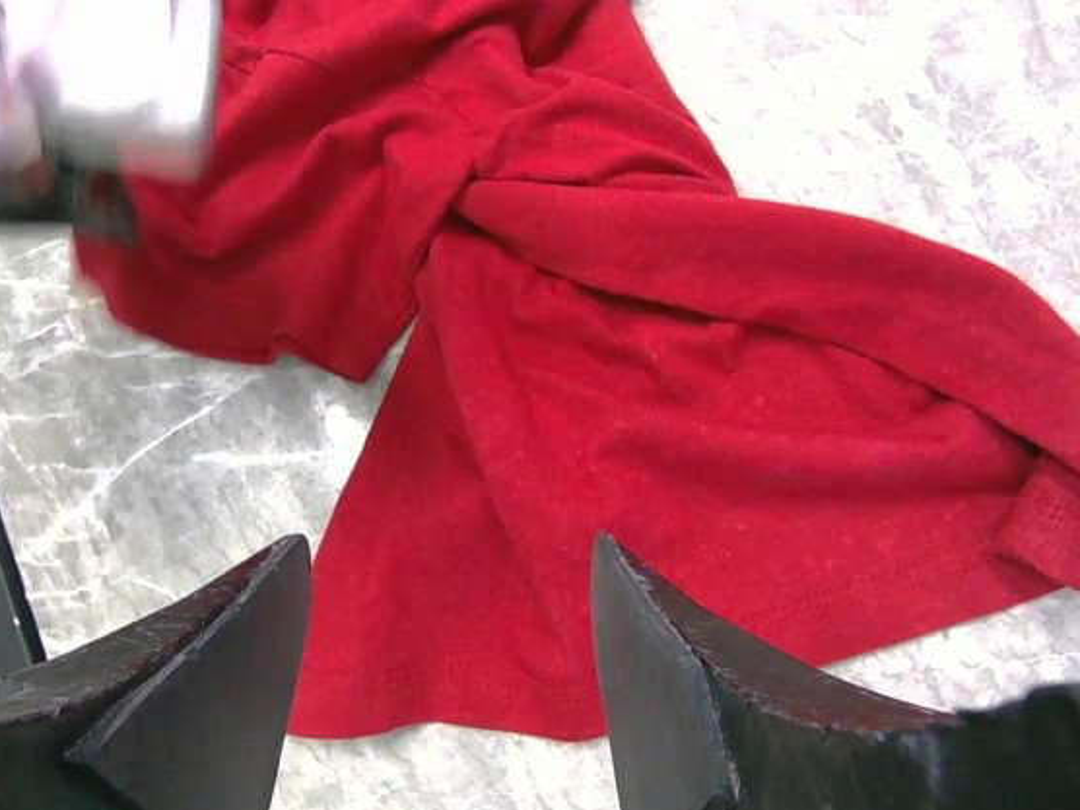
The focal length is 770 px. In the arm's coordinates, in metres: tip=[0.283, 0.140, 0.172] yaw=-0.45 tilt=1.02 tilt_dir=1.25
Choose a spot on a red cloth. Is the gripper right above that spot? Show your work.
Red cloth: pixel (814, 408)
Spot straight below the gripper: (537, 559)
Error right in the picture ≈ 0.103 m
Error up in the picture ≈ 0.055 m
Picture right, in the arm's axes = (cos(yaw), sin(yaw)) = (cos(-0.45), sin(-0.45)) = (0.900, -0.435)
Picture up, in the arm's axes = (-sin(yaw), cos(yaw)) = (0.435, 0.900)
Move = error right * picture right + error up * picture up = 0.103 * (0.900, -0.435) + 0.055 * (0.435, 0.900) = (0.117, 0.005) m
New position = tip + move = (0.283, 0.140) + (0.117, 0.005) = (0.400, 0.145) m
Distance to move = sqrt(0.117^2 + 0.005^2) = 0.117 m
Lined up (within 0.02 m)? 0.117 >= 0.02, so no
